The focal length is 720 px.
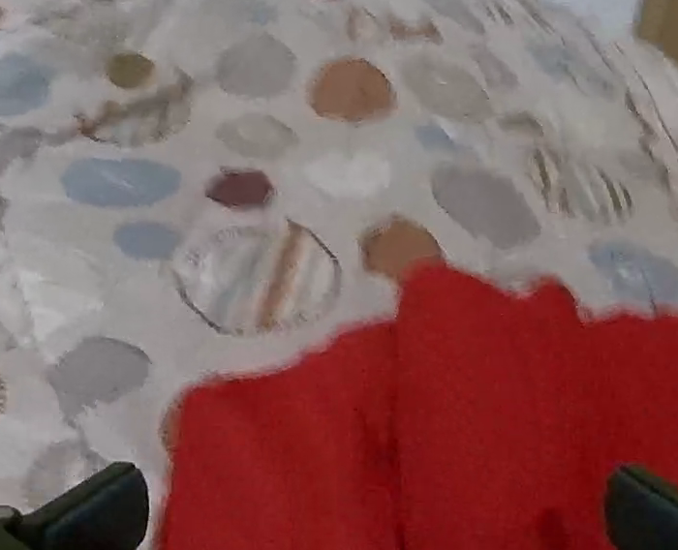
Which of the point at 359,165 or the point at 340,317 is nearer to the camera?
the point at 340,317

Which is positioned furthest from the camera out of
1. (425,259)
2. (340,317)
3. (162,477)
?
(425,259)

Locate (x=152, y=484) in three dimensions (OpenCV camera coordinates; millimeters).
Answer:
(-62, 68, 225)

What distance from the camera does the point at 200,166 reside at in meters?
0.421

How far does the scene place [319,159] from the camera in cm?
43.4

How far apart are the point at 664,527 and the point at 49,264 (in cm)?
30.6

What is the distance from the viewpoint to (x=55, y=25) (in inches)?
18.30

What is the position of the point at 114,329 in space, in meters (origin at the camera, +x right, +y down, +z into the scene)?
(-0.099, 0.024, 0.307)

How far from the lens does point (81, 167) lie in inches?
16.09

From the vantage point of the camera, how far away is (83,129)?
0.443 m

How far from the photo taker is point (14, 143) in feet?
1.370

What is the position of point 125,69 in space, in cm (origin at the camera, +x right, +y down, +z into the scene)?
(-15.4, -14.7, 48.6)

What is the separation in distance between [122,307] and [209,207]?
0.087 metres

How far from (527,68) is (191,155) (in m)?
0.310

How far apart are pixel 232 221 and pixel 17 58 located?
21.8 centimetres

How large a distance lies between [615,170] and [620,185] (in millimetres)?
20

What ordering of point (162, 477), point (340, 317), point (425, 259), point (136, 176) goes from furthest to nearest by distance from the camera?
point (136, 176), point (425, 259), point (340, 317), point (162, 477)

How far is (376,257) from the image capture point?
36.1cm

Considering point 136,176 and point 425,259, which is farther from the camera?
point 136,176

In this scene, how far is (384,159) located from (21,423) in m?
0.268

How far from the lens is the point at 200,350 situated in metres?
0.298

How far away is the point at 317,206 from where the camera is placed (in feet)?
1.284

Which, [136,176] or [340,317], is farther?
[136,176]
